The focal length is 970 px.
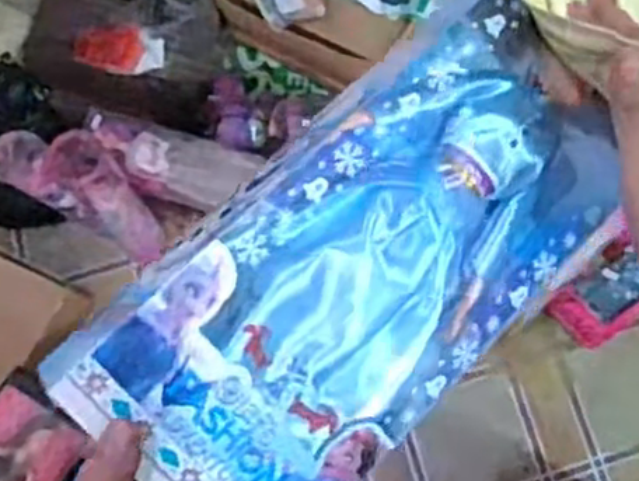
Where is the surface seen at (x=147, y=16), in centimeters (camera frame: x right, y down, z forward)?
(-20.1, -26.5, 114.9)

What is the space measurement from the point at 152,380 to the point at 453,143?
169mm

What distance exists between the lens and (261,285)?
0.400 m

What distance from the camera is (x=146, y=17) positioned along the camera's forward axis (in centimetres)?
114.8

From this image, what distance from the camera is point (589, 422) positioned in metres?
1.346

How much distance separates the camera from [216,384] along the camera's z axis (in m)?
0.391

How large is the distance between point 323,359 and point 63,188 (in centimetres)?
93.5

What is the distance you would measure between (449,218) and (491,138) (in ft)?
0.141

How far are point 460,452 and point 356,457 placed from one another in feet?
3.289

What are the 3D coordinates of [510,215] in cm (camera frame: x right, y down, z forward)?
(9.2, -1.2, 46.0)

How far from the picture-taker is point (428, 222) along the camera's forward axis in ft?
1.417

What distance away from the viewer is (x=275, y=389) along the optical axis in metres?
0.403

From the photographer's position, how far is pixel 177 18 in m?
1.152

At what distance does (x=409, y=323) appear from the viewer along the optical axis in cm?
42.0

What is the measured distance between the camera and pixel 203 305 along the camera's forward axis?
0.386 meters

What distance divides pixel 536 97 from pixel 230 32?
1066 mm

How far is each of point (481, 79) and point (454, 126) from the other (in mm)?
26

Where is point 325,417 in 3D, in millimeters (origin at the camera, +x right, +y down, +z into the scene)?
(3, 73, 410)
